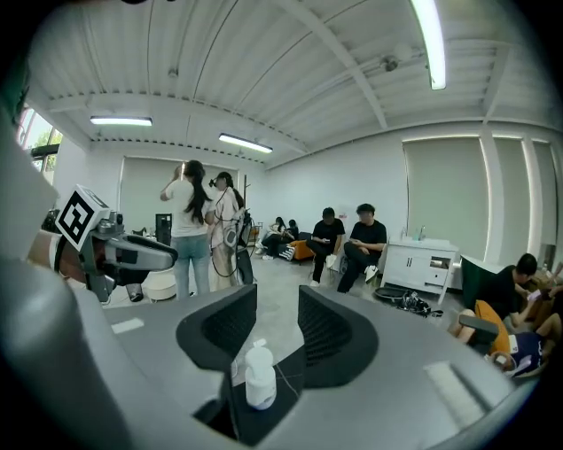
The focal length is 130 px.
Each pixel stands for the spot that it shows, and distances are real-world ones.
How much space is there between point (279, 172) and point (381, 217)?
3.095m

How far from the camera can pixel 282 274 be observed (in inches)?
93.85

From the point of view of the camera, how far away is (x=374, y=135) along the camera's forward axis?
2.000 meters

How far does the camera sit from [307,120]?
206.5 cm

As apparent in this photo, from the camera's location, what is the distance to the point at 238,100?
1.523 metres

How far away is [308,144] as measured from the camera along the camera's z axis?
9.689 feet

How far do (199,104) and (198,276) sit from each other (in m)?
2.442

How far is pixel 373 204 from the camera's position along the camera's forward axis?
7.198 feet

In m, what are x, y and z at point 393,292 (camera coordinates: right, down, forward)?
(1.503, 0.921, 1.415)

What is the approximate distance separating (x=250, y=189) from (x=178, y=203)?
3.513 metres

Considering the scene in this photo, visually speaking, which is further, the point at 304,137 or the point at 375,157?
the point at 304,137

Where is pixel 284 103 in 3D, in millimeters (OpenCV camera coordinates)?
(55, -1882, 1635)

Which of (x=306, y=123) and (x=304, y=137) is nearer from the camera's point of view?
(x=306, y=123)

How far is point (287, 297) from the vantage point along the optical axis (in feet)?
5.503

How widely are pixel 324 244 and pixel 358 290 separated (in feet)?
2.841

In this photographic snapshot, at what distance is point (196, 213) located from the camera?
37.57 inches

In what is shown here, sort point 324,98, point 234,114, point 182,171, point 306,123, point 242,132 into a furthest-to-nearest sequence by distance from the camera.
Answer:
point 242,132 > point 306,123 > point 234,114 > point 324,98 > point 182,171

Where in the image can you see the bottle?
(259, 375)
